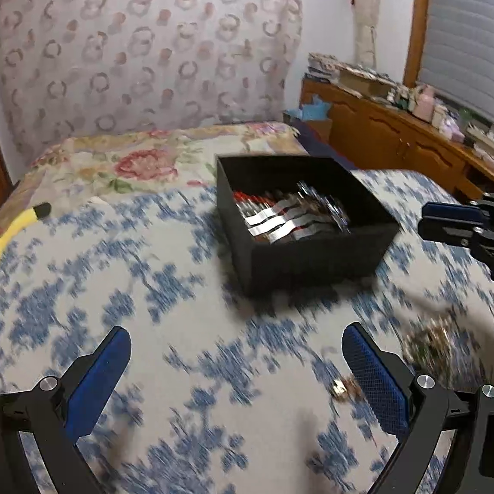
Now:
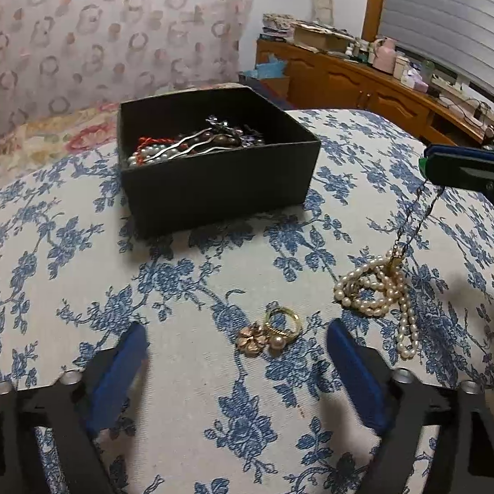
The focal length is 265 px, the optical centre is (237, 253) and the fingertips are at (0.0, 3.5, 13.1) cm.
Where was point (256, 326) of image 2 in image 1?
[344, 377]
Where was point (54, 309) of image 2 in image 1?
[161, 354]
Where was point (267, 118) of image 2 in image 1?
[351, 191]
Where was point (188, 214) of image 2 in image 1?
[287, 278]
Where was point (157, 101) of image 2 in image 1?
[254, 161]
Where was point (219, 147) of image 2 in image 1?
[314, 217]
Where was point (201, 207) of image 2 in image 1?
[304, 275]
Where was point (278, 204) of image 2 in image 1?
[358, 274]
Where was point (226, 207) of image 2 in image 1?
[321, 276]
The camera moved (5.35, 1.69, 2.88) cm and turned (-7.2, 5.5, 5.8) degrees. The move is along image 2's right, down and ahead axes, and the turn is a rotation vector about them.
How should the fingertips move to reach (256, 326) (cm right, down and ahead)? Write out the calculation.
Same point in image 1: (344, 377)
Lens distortion: too large to triangulate
Depth by eye ≈ 13.3 cm
Right of the camera = (x − centre x) × depth ÷ focal length = (256 − 237) × 13.3 ÷ 265 = 1.0 cm
Down from the camera = (y − centre y) × depth ÷ focal length = (326 − 253) × 13.3 ÷ 265 = 3.7 cm
From the fingertips = (right, down, depth) − fingertips = (1.0, 3.7, 13.3) − (0.0, 3.5, 13.1) = (1.0, 0.2, 0.2) cm
If I closed now, would that point be between the fingertips? yes
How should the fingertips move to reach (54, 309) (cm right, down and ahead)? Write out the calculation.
Same point in image 1: (161, 354)
Lens distortion: too large to triangulate
Depth by eye ≈ 13.2 cm
Right of the camera ≈ -11.2 cm
Down from the camera ≈ 3.5 cm
From the fingertips = (right, down, depth) − fingertips = (-11.2, 3.5, 13.2) − (0.0, 3.5, 13.1) = (-11.2, 0.0, 0.1) cm
If I closed now, would that point be between the fingertips? no
